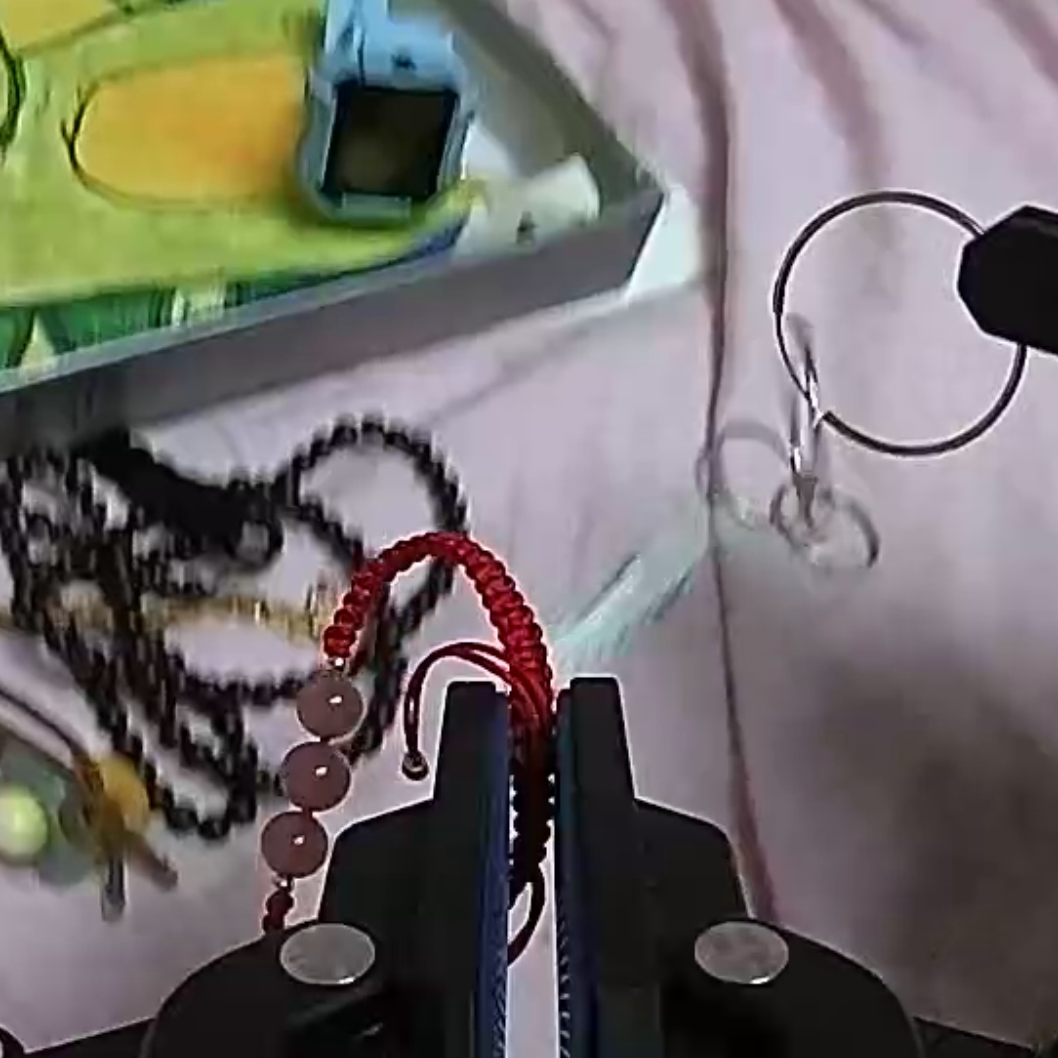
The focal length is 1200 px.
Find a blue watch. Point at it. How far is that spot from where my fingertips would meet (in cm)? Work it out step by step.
Where the fingertips would meet: pixel (512, 722), depth ≈ 13.1 cm
Blue watch: pixel (393, 94), depth ≈ 29.0 cm
Ahead = object depth − fingertip depth = 29.0 − 13.1 = 15.9 cm
Right of the fingertips ≈ -3.0 cm
Down from the fingertips ≈ -11.3 cm
Distance = √(ahead² + right² + down²) = √(15.9² + (-3.0)² + (-11.3)²) = 19.7 cm
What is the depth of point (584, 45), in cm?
41.8
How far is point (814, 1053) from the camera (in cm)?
7.0
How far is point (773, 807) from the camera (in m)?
0.224
